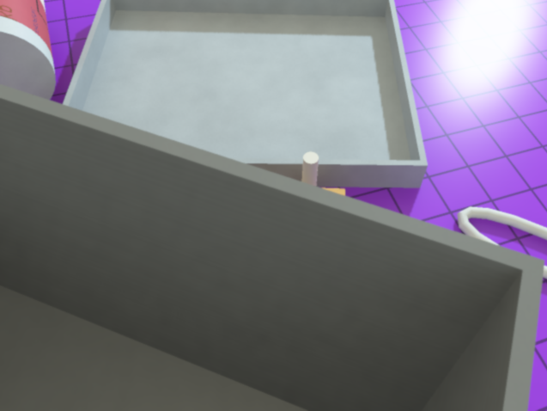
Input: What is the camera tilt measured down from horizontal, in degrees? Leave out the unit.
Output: 54
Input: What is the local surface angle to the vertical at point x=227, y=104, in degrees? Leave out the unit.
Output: 90
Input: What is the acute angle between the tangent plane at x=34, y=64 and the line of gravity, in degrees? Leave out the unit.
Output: 0
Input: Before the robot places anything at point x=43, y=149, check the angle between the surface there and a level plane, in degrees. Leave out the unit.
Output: 90
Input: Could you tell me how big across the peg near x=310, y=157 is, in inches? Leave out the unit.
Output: 0.3
